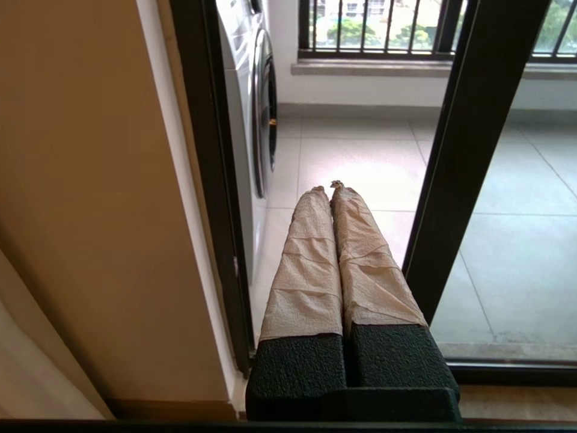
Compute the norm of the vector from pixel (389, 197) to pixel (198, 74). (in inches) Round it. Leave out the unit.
52

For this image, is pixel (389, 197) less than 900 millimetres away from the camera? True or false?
False

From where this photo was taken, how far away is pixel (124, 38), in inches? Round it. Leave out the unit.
17

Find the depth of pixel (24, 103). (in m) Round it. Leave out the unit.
0.49

